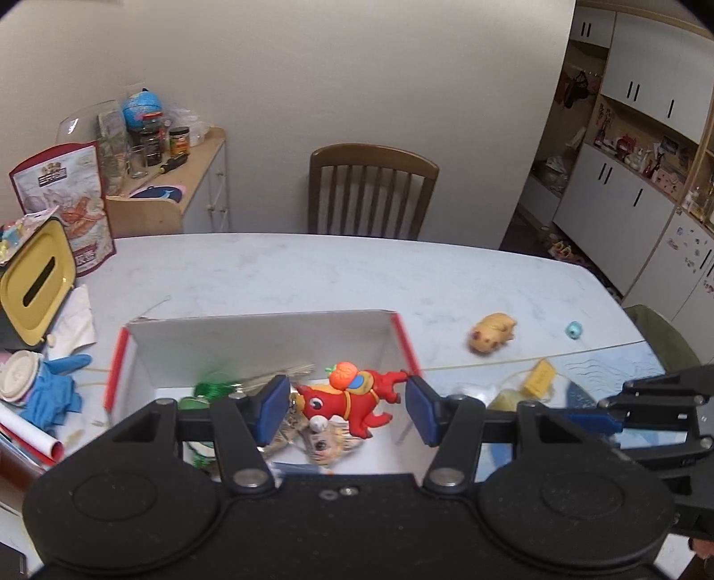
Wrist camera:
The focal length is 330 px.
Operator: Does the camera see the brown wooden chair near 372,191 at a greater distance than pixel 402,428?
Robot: yes
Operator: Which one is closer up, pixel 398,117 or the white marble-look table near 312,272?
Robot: It's the white marble-look table near 312,272.
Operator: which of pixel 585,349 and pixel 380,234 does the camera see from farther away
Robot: Pixel 380,234 sits farther back.
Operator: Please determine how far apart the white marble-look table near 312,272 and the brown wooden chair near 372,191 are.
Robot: My estimate is 73.4 centimeters.
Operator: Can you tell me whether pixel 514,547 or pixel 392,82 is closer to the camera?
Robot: pixel 514,547
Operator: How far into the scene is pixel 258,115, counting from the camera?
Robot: About 95.2 centimeters from the camera.
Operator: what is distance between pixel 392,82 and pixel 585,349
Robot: Just about 99.1 centimeters.
